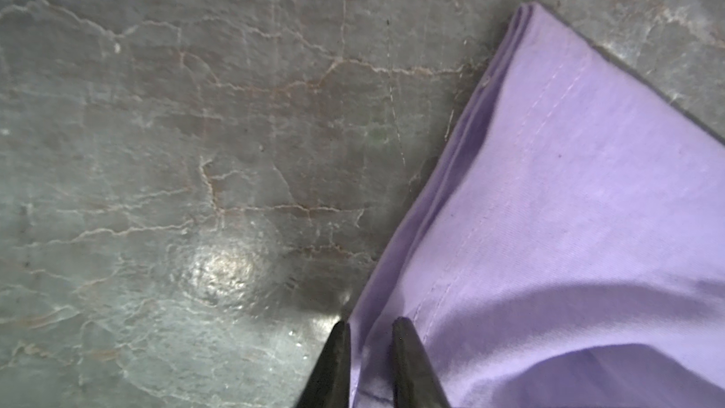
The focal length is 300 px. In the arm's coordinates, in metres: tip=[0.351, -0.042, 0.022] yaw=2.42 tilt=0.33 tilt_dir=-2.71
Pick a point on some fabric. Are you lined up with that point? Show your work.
Fabric: pixel (589, 268)
Going straight down, the gripper lands at: (365, 325)
Offset right in the image: about 0.079 m
Offset up in the image: about 0.016 m
Image right, in the arm's axes = (cos(yaw), sin(yaw)) = (cos(2.42), sin(2.42)) = (-0.751, 0.661)
Image up, in the arm's axes = (-sin(yaw), cos(yaw)) = (-0.661, -0.751)
Move = offset right * image right + offset up * image up = 0.079 * (-0.751, 0.661) + 0.016 * (-0.661, -0.751) = (-0.070, 0.040) m
Goal = tip + move = (0.351, -0.042) + (-0.070, 0.040) = (0.281, -0.002) m
Length of the move = sqrt((-0.070)^2 + 0.040^2) = 0.081 m
Lined up (within 0.02 m)? 0.081 >= 0.02, so no
